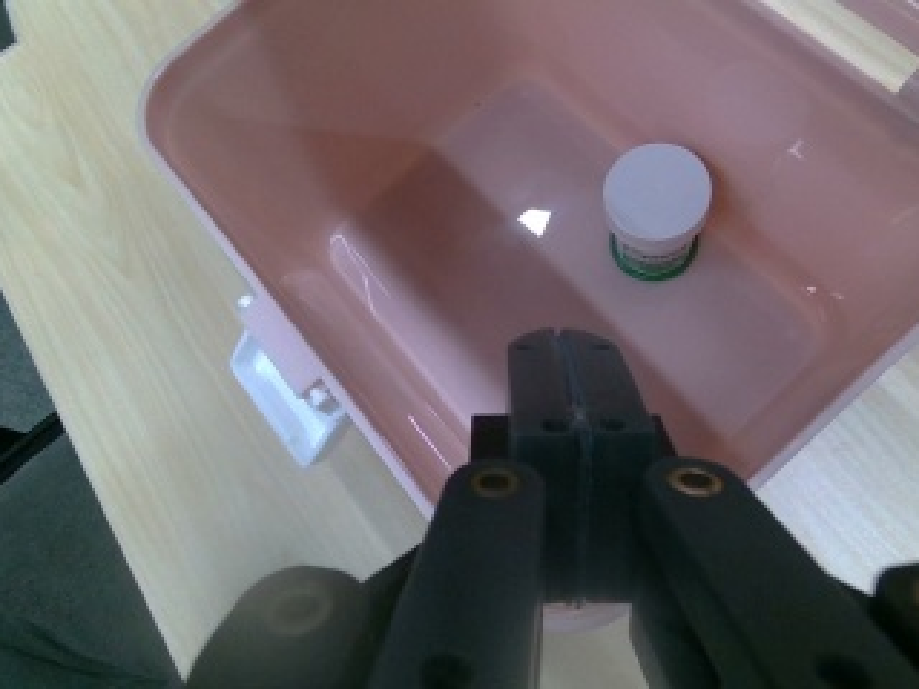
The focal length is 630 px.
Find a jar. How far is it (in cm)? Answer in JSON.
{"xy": [659, 199], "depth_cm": 23.3}
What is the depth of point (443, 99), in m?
0.305
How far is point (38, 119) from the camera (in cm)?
38.7
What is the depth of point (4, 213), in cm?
37.3
